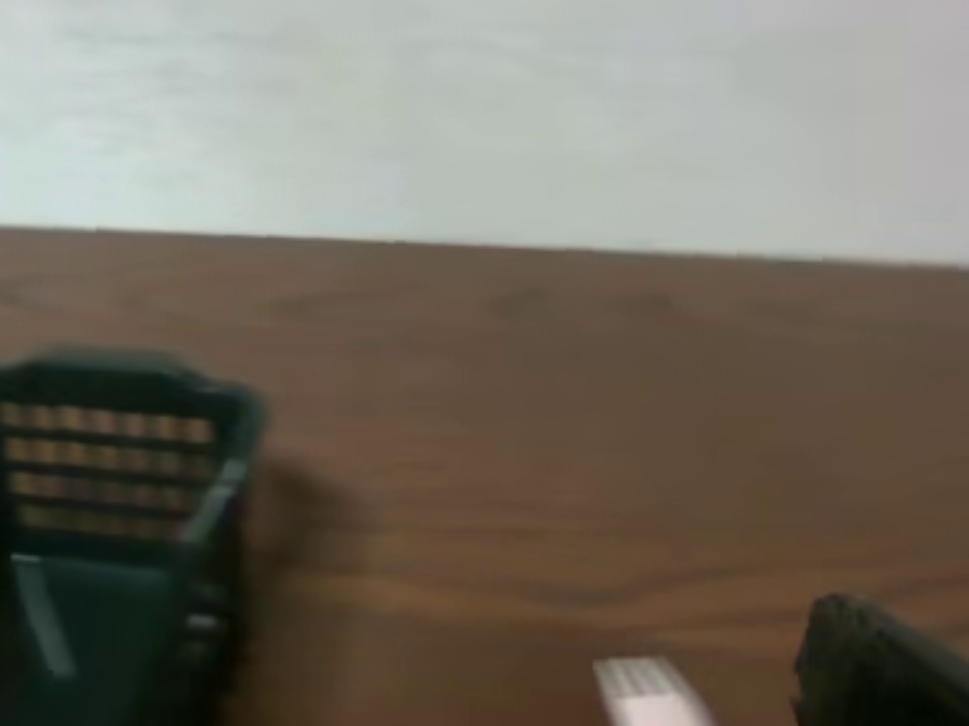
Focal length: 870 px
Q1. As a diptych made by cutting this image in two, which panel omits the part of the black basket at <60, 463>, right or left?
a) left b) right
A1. b)

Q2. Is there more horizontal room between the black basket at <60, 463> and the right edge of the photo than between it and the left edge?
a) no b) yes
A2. b)

